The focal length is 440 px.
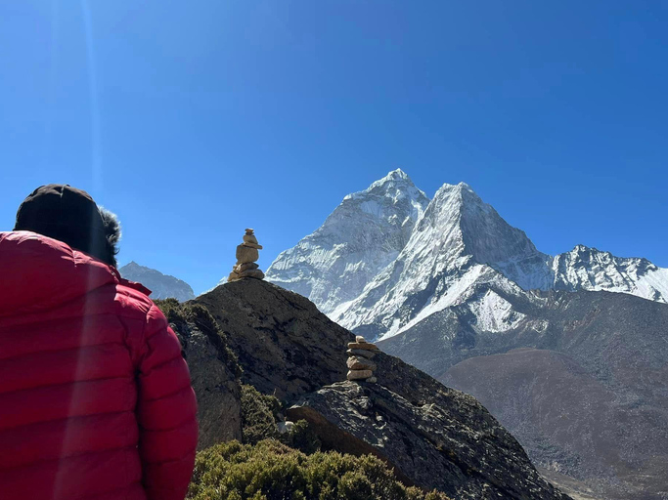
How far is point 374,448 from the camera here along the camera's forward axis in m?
11.1

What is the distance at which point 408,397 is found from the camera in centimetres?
1659

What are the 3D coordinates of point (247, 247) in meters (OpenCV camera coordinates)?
(-3.61, -0.09, 18.57)

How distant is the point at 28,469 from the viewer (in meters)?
2.52

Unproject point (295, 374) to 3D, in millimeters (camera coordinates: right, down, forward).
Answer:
(-1415, 4650, 16426)

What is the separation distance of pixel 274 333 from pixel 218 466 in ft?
34.6

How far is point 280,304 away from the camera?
59.5ft

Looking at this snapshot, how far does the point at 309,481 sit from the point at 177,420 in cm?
416

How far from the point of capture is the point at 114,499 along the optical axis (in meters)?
2.66

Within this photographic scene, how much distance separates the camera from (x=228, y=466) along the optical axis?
21.8 ft

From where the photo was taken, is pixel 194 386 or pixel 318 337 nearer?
pixel 194 386

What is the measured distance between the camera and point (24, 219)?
321cm

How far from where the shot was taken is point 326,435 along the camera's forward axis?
1133cm

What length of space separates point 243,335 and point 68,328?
556 inches

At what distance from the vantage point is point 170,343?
120 inches

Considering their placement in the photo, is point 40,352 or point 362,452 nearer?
point 40,352

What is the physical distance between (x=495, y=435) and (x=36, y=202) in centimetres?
1700

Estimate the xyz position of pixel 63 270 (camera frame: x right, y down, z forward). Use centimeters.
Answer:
(-166, 13, 274)

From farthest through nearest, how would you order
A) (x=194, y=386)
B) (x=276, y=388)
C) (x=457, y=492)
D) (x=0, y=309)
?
(x=276, y=388)
(x=457, y=492)
(x=194, y=386)
(x=0, y=309)

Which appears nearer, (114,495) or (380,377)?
(114,495)

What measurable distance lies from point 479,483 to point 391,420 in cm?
319

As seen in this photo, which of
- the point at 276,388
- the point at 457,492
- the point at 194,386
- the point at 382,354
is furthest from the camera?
the point at 382,354

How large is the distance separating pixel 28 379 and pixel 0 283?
0.58 m
